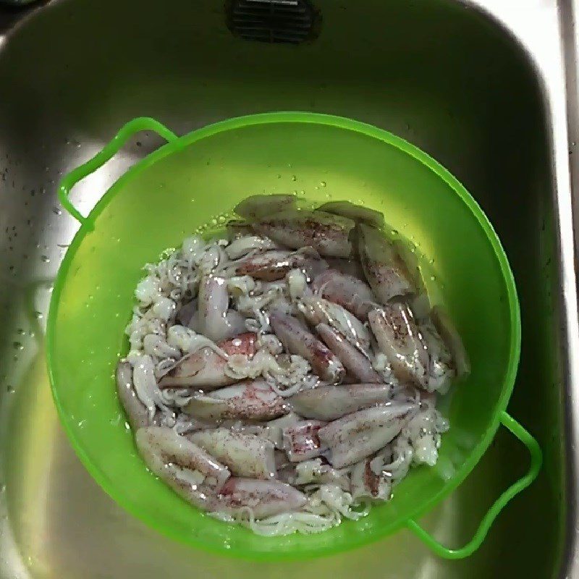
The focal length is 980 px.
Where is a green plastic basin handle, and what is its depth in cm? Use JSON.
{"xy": [496, 505], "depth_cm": 51.6}
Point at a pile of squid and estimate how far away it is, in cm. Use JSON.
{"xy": [287, 365], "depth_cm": 58.8}
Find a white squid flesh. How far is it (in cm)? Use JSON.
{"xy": [339, 399], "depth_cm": 57.1}
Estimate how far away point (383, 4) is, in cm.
59.7
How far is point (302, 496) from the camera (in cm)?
55.7
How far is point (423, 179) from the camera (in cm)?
57.2
